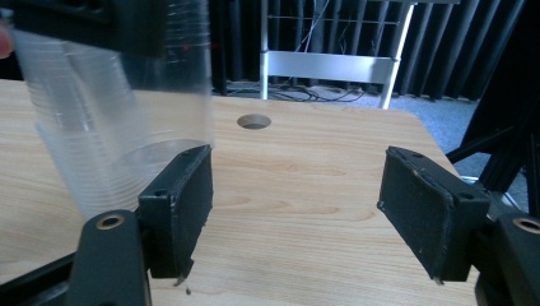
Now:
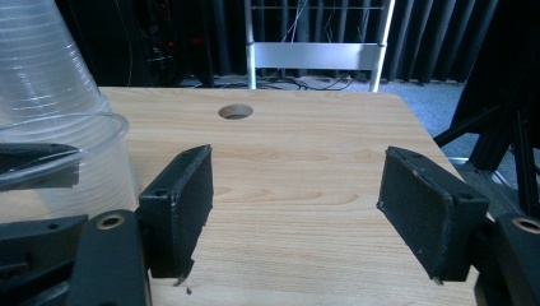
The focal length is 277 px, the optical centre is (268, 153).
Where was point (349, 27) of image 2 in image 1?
[363, 40]
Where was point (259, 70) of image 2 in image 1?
[271, 78]
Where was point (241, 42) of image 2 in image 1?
[255, 50]
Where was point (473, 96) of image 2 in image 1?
[485, 115]
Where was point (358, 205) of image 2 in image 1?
[374, 223]
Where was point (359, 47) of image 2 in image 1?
[372, 61]
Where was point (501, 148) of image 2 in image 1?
[512, 169]
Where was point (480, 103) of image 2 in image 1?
[493, 124]
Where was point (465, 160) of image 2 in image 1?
[475, 179]
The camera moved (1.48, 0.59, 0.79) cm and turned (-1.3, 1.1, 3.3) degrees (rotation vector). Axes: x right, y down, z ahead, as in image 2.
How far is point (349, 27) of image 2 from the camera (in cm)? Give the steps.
Match in image 1: (363, 40)
Lens distortion: small
With the camera's turn undone = (363, 40) rotated by (1.3, -1.1, -3.3) degrees = (351, 28)
Disparity in x = 351 - 349 = 2 px, too small to triangulate
Depth by eye ≈ 187.7 cm
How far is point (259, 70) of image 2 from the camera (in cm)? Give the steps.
Match in image 1: (271, 78)
Lens distortion: small
With the camera's turn undone = (271, 78) rotated by (1.3, -1.1, -3.3) degrees = (261, 71)
Disparity in x = 261 - 259 = 2 px, too small to triangulate
Depth by eye ≈ 208.7 cm
